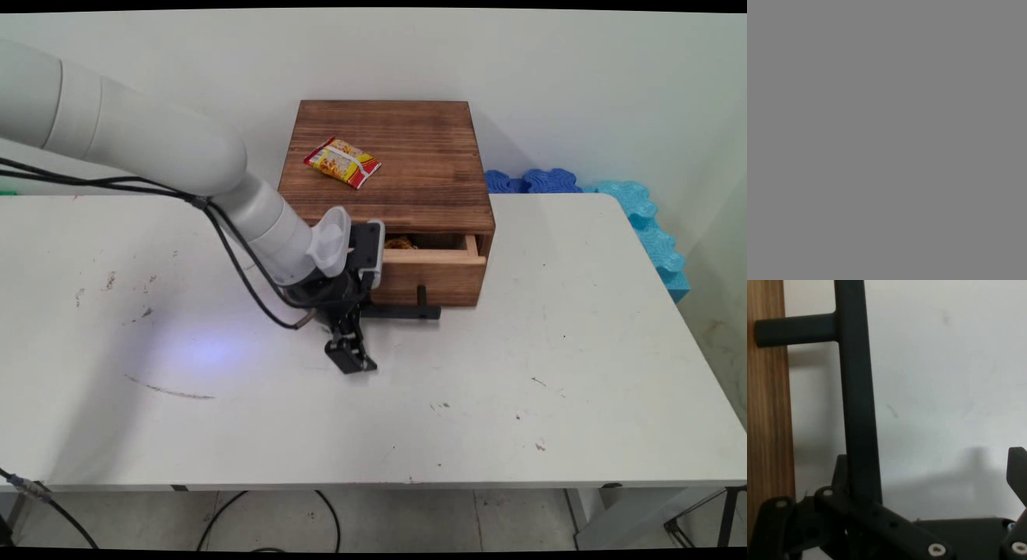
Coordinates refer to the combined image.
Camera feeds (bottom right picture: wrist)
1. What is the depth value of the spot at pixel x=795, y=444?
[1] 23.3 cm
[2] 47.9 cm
1
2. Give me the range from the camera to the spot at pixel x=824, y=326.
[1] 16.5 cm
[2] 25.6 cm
1
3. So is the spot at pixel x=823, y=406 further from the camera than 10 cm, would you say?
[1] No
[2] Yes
2
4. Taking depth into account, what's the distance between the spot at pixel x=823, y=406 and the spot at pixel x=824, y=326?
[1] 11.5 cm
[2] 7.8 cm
2
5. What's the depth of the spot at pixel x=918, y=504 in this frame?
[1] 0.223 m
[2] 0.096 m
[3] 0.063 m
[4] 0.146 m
1
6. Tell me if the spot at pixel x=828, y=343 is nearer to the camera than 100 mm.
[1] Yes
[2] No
2
